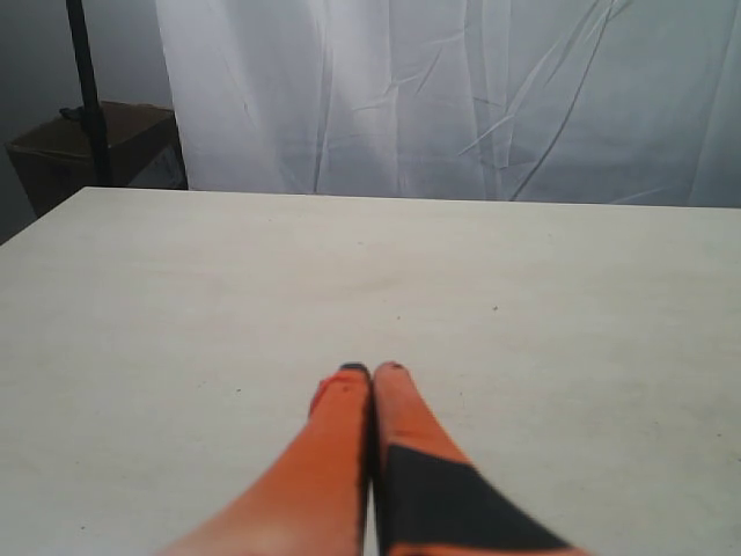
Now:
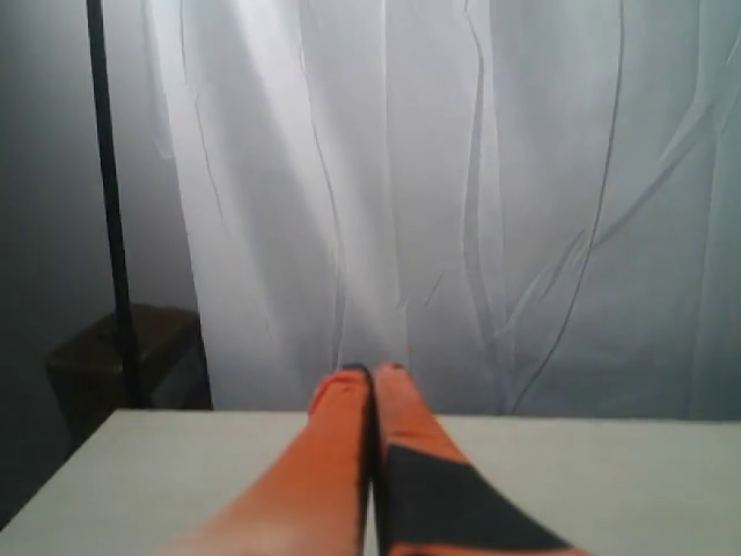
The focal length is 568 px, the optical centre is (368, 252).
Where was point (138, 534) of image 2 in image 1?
[107, 275]
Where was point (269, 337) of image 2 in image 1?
[248, 121]
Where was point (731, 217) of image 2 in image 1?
out of view
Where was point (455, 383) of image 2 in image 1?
[446, 179]
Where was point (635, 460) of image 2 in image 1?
[631, 228]
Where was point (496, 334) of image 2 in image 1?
[493, 123]
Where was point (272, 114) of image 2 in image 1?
out of view
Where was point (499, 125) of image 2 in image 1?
out of view
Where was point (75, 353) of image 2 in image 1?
[40, 141]
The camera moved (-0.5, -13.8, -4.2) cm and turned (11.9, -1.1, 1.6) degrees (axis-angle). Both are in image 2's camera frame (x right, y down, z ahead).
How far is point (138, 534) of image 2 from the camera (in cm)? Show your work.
Same point in image 1: (107, 275)
Lens distortion: small
Without the rotation = (107, 275) rotated by (-11.9, 1.1, -1.6) degrees = (114, 403)
Disparity in y = 403 − 534 = -131 px
Pixels from centre = 403 − 252 = 151 px
Depth = (focal length × move down − pixels from centre × move ahead) / disparity = (568 × (-13.8) − 151 × (-4.2)) / (-131) = (-7838.4 − (-634.2)) / (-131) = -7204.2 / (-131) = 55.0 cm
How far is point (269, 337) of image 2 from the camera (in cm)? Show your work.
Same point in image 1: (248, 121)
Lens distortion: small
Without the rotation = (248, 121) rotated by (-11.9, 1.1, -1.6) degrees = (260, 245)
Disparity in y = 245 − 337 = -92 px
Pixels from centre = 245 − 252 = -7 px
Depth = (focal length × move down − pixels from centre × move ahead) / disparity = (568 × (-13.8) − (-7) × (-4.2)) / (-92) = (-7838.4 − 29.4) / (-92) = -7867.8 / (-92) = 85.5 cm
